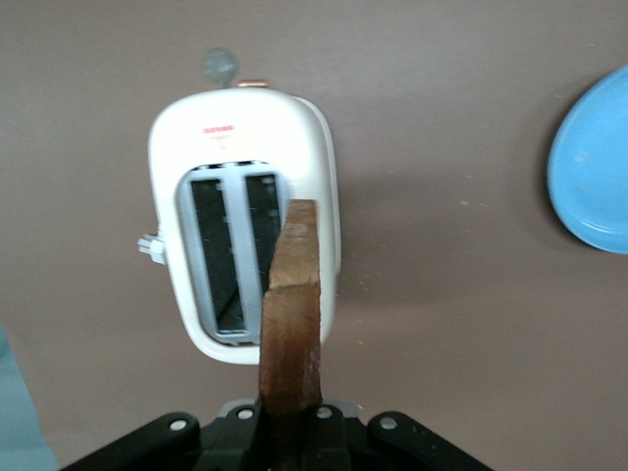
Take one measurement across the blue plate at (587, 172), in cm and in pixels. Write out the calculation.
Physical size ≈ 15.8 cm
Opposite edges: (587, 92), (587, 242)
Apparent size = 242 − 92 = 150 px
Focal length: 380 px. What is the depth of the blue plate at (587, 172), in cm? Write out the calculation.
Distance from the camera = focal length × physical size ÷ apparent size = 380 × 15.8 ÷ 150 = 40.0 cm
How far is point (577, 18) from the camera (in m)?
0.372
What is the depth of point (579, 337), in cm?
46.9
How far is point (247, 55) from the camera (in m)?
0.400
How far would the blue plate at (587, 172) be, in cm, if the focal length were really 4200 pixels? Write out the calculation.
Distance from the camera = focal length × physical size ÷ apparent size = 4200 × 15.8 ÷ 150 = 442.4 cm
